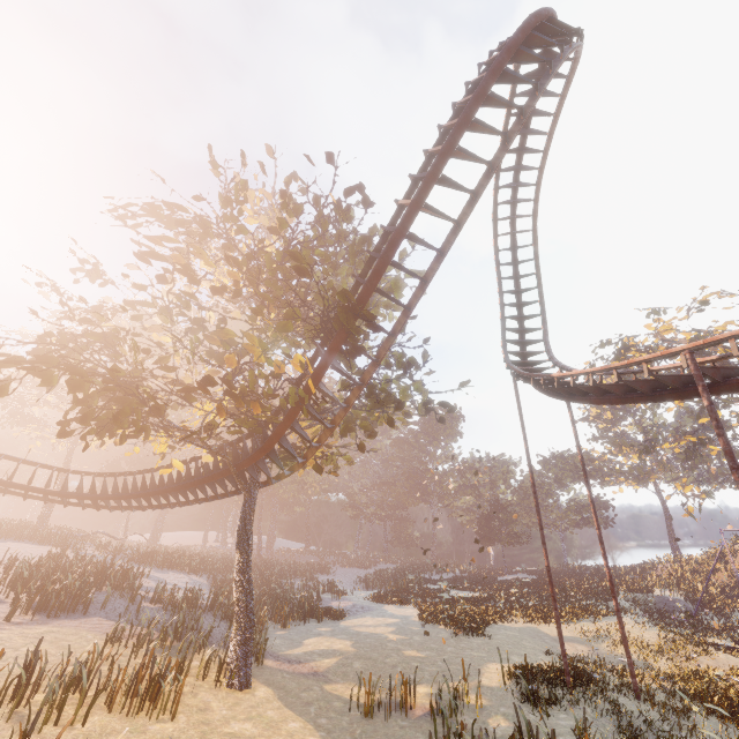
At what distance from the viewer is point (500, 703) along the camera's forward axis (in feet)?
38.9

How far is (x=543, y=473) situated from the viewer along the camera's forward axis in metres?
64.2

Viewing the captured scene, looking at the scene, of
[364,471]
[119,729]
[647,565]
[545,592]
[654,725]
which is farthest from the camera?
[364,471]

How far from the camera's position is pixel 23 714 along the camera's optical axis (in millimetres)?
8281

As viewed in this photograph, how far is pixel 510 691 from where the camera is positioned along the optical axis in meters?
12.7

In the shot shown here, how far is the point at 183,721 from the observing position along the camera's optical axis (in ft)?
30.6

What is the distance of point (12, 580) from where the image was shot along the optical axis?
18.3 metres

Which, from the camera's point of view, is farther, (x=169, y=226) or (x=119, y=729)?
(x=169, y=226)

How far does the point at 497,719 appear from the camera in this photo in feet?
35.8

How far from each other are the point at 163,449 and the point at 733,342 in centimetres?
2220

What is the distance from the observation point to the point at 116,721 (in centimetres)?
875

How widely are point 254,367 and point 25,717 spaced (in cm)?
1202

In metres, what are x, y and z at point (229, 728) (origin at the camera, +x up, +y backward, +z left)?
(-9.13, -9.41, 3.57)

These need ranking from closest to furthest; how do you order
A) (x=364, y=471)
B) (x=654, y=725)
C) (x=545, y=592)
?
(x=654, y=725), (x=545, y=592), (x=364, y=471)

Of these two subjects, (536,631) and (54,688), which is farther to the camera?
(536,631)

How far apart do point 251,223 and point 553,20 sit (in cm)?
1448

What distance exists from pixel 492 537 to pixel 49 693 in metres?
49.7

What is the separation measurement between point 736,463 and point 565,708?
9.43 meters

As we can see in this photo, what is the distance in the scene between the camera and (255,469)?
14.8 m

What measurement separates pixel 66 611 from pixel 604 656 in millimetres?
23842

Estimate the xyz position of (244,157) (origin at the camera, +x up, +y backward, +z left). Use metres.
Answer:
(7.32, -12.77, 4.33)

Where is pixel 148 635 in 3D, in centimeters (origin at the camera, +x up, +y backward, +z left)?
(-966, -1341, 802)

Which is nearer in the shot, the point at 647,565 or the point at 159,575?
the point at 159,575
